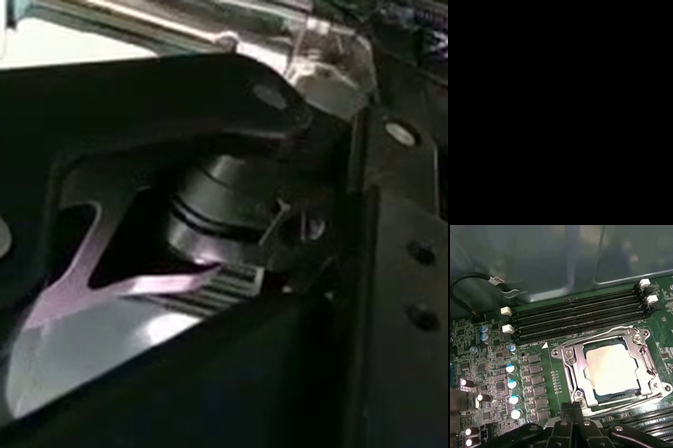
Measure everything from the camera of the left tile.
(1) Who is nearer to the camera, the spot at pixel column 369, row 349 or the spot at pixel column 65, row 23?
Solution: The spot at pixel column 369, row 349
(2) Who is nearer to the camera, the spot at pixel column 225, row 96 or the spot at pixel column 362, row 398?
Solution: The spot at pixel column 362, row 398
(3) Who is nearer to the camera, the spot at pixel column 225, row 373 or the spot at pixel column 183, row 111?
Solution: The spot at pixel column 225, row 373
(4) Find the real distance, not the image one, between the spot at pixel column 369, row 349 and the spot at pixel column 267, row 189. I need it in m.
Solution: Roughly 0.042 meters
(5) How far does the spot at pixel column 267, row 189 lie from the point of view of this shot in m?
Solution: Roughly 0.113 meters
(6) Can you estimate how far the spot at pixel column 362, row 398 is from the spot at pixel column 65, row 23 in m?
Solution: Roughly 0.108 meters
